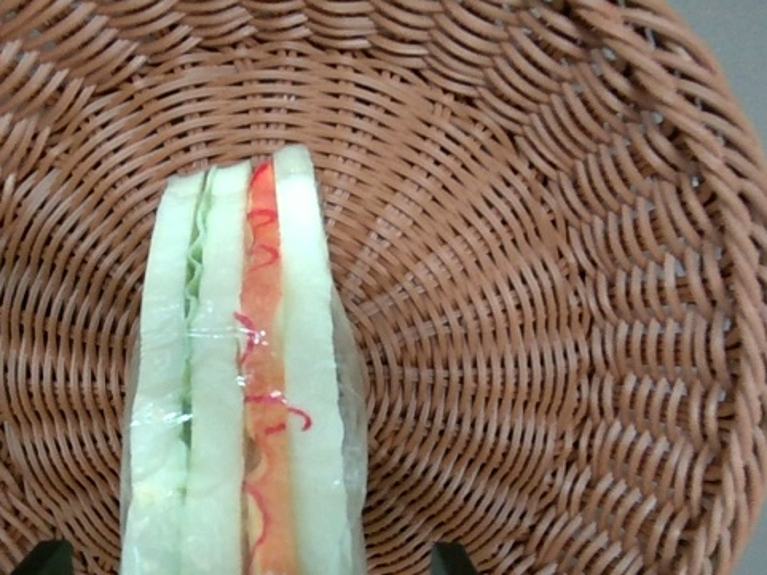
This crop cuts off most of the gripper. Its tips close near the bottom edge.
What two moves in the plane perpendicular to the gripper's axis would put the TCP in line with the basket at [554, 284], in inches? 3.8 in to the right / 2.7 in up.
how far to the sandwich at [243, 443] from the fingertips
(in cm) 4.2 cm.
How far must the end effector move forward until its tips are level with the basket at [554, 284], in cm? 5.6 cm.
